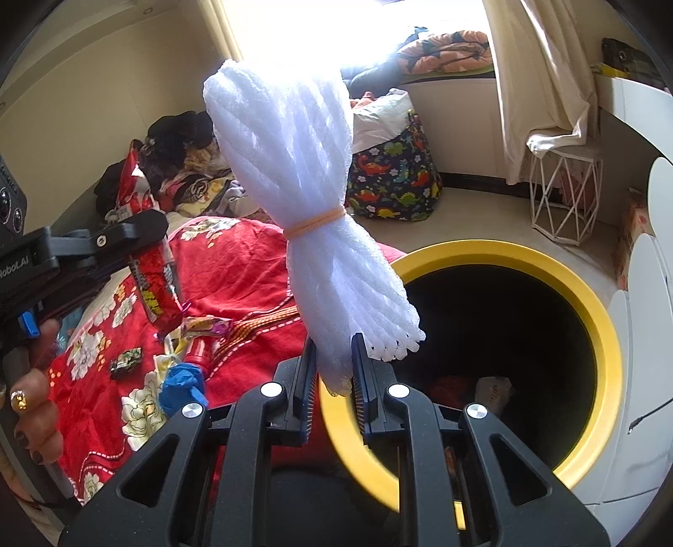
Depth to the spot at pixel (319, 96), please.
Options: 7.5 cm | 11.2 cm
7.5 cm

The spot at pixel (118, 202) and the spot at pixel (377, 216): how much farther off is the second one?
Options: 66.4 cm | 210.8 cm | 118.3 cm
118.3 cm

Which has the larger distance to the camera, the spot at pixel (133, 194) or the spot at pixel (170, 104)?
Options: the spot at pixel (133, 194) | the spot at pixel (170, 104)
the spot at pixel (170, 104)

